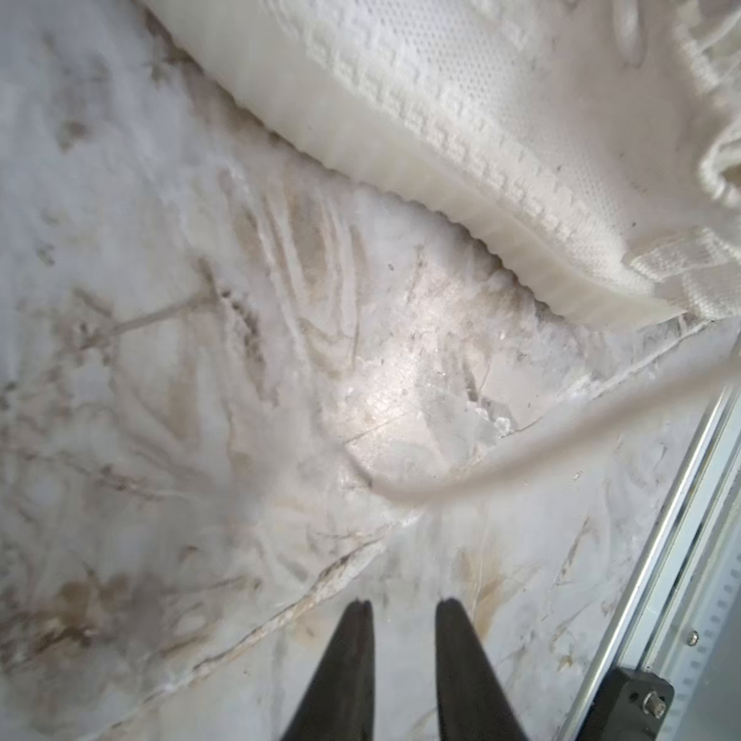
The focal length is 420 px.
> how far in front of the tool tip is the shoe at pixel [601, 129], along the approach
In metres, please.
0.053 m
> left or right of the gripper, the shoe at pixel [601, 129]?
right
